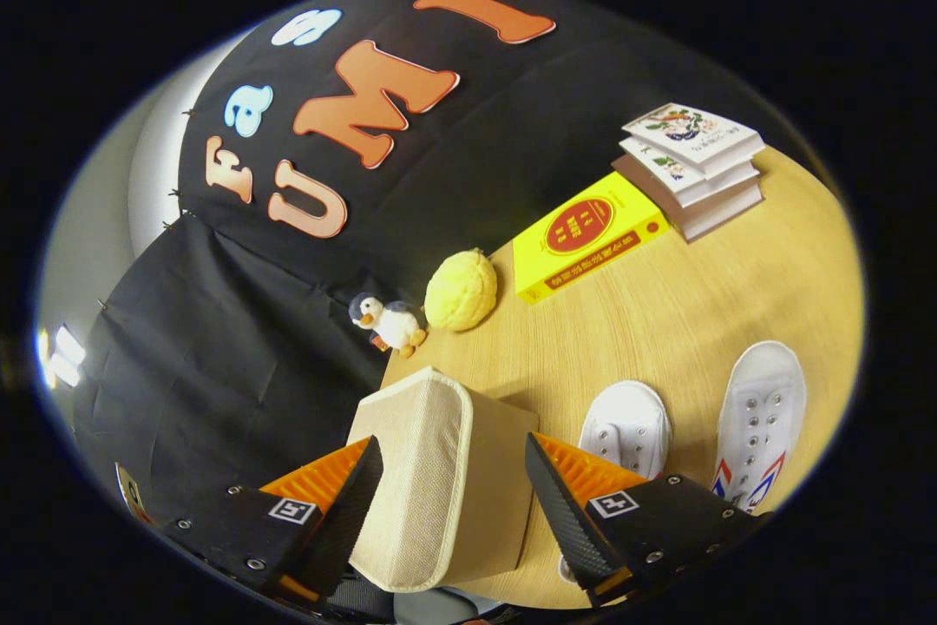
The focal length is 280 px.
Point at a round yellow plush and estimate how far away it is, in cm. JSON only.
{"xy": [461, 285], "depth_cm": 51.1}
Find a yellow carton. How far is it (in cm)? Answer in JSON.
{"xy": [608, 220], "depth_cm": 36.1}
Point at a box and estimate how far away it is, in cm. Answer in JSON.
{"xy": [442, 532], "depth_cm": 16.3}
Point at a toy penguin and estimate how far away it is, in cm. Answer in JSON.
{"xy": [389, 319], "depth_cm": 72.0}
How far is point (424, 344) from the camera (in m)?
0.736
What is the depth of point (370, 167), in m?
0.620
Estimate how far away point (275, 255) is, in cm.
102.6
